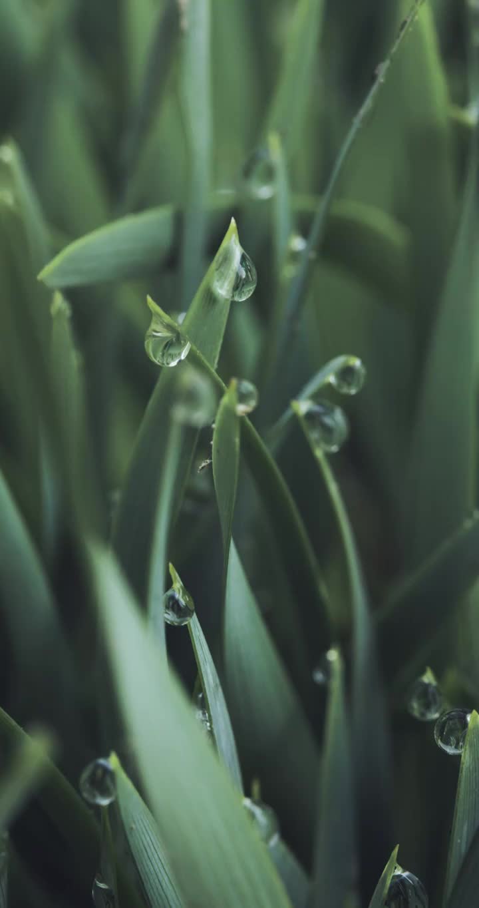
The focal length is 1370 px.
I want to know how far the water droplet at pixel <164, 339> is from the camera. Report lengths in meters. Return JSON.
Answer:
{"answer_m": 0.07}
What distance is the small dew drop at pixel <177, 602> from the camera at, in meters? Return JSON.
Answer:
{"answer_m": 0.06}
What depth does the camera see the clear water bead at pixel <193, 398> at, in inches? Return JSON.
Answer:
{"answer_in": 2}
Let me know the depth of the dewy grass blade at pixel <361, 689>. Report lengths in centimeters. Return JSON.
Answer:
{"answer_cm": 8}
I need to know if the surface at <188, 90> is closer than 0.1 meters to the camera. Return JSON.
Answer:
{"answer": true}
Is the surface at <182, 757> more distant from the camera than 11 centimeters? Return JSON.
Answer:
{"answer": false}
